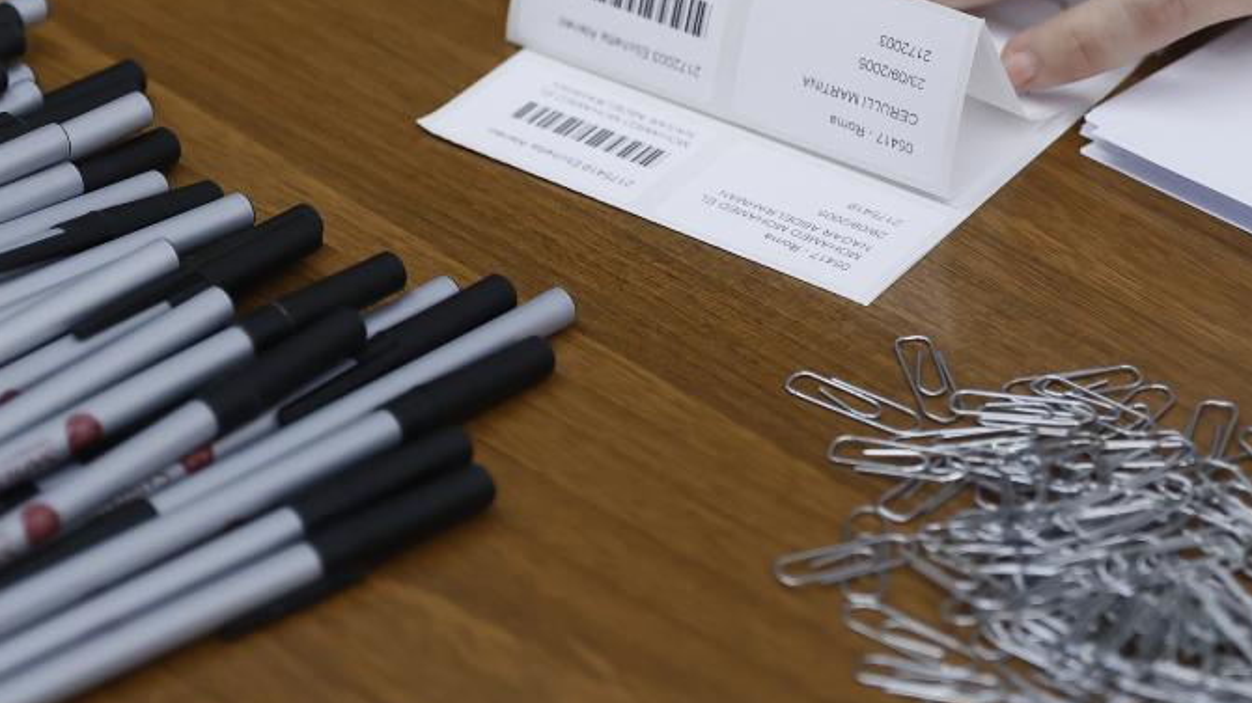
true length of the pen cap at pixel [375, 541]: 5.6 cm
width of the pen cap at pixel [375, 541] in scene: 0.9 cm
